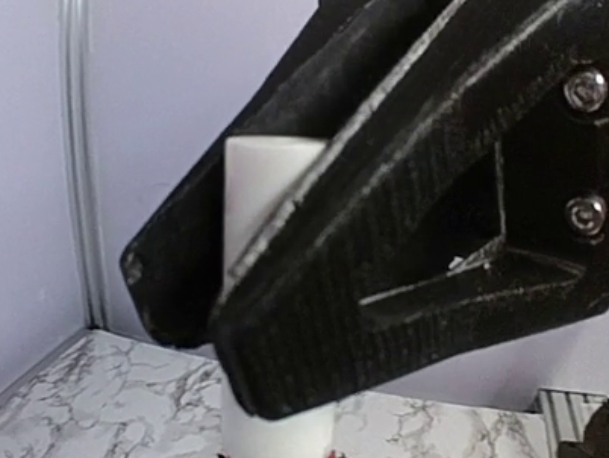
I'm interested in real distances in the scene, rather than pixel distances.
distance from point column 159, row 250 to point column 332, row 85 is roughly 1.4 inches
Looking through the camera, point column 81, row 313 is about 31.5 inches away.
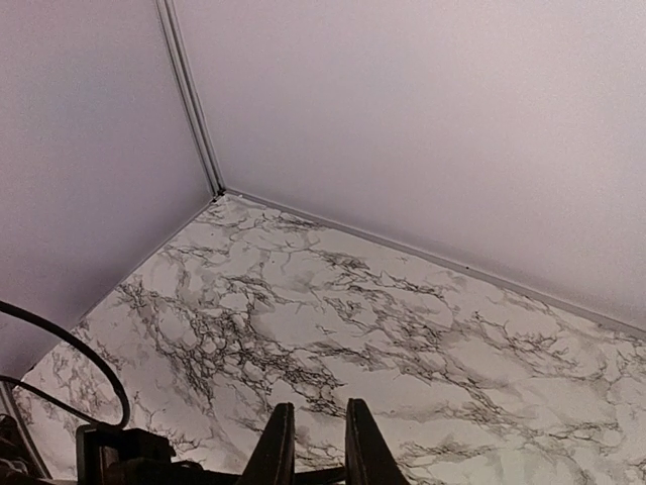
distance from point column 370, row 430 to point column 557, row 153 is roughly 18.9 inches
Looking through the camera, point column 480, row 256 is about 22.8 inches away.
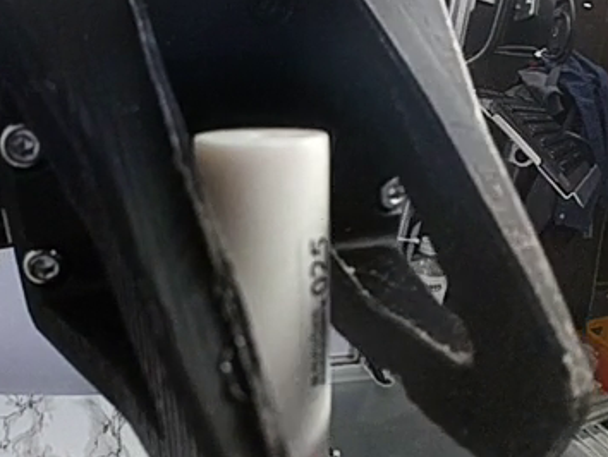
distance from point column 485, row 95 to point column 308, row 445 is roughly 27.2 inches
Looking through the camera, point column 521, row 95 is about 29.6 inches away.
